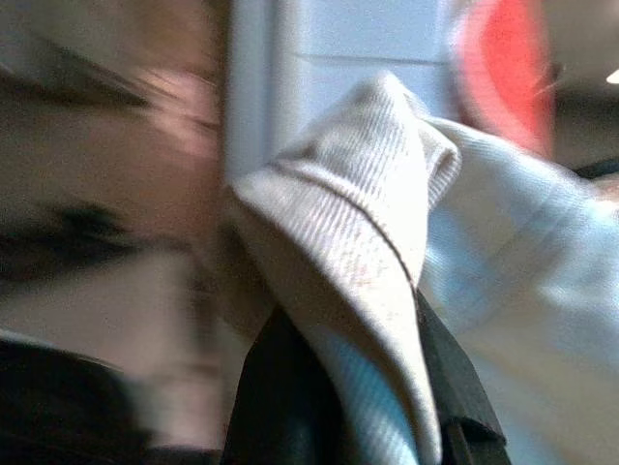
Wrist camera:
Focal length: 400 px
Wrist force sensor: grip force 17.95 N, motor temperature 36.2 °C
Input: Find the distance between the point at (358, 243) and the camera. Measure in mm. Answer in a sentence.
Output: That's 60 millimeters.
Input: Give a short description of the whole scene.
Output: A gripper with dark jaws is at the bottom of the view, with a pale, bunched piece of fabric at its jaws. Behind it is a blurry background with a pale blue-grey surface, something red near the top, and brownish and dark shapes on the left. More pale, bluish-white material is on the right.
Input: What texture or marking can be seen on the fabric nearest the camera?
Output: Fine ribbed lines and a seam
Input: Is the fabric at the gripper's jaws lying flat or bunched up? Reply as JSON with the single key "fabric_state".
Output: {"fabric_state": "bunched up"}
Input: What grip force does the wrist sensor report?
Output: 17.95 N
